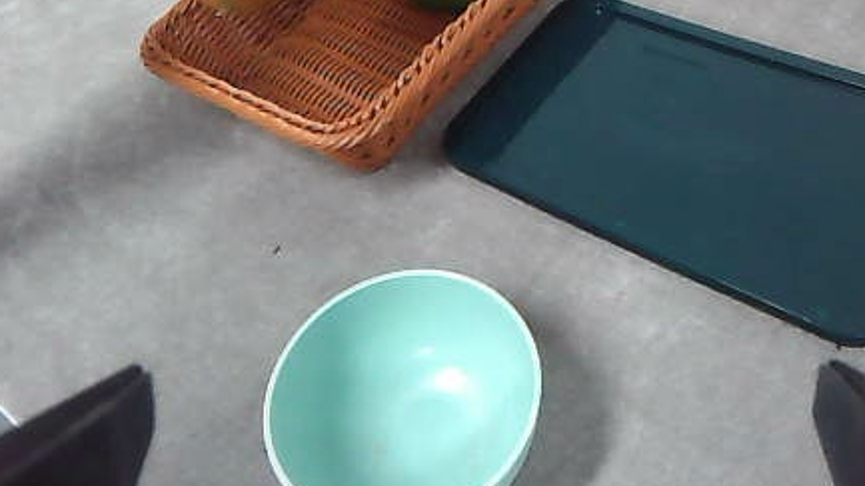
How far must the jaws travel forward to reach the level of the mint-green bowl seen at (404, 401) (inches)? A rough figure will do. Number only.

10

What's the left-right separation from the fingertips to the dark teal tray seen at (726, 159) (inches)? A rough figure will do. Number only. Positive means left.

-5

you need to point at the mint-green bowl - up or down in your camera picture?

down

What forward advance puts the fingertips level with the dark teal tray (inches)? A rough figure will do. Number only.

14

Lateral offset direction of the mint-green bowl relative to the TCP: left or right?

left

